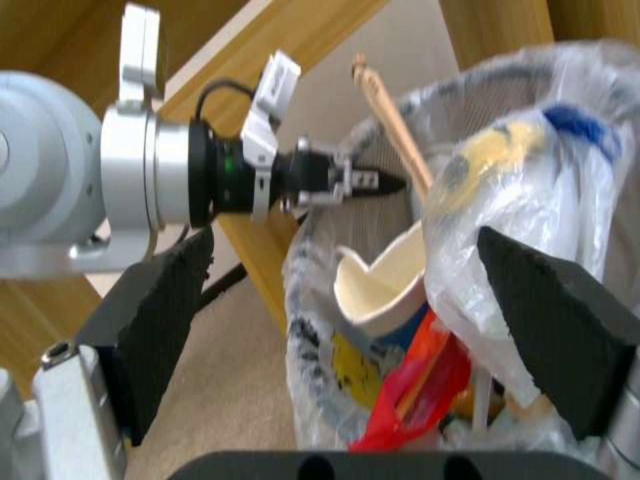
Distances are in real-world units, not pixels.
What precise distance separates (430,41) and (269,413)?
964 mm

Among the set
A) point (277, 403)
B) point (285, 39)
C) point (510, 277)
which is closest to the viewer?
point (510, 277)

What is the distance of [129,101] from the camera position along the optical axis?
22.1 cm

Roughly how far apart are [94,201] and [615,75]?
32.7cm

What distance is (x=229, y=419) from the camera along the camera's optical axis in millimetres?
764

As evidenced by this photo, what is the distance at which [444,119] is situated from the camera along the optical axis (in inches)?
10.50

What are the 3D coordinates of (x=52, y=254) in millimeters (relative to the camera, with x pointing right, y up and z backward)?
(-185, -9, -221)

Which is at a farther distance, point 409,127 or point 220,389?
point 220,389

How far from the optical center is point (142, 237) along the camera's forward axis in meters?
0.231

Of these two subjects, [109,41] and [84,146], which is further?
[109,41]

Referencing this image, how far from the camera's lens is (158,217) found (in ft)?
0.762

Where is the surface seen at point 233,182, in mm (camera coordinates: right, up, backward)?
(-66, 31, -242)

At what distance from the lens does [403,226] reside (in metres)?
0.308

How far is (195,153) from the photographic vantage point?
230 mm

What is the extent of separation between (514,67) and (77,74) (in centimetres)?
92.4

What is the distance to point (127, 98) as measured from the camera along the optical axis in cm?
22.2

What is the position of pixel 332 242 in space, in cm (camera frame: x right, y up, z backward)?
(1.0, -0.4, -27.6)

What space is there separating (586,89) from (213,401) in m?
0.885

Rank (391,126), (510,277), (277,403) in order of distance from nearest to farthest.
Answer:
1. (510,277)
2. (391,126)
3. (277,403)

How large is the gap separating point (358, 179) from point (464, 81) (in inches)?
4.04

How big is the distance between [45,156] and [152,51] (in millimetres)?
83

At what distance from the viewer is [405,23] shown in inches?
40.38

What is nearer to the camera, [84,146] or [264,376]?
[84,146]
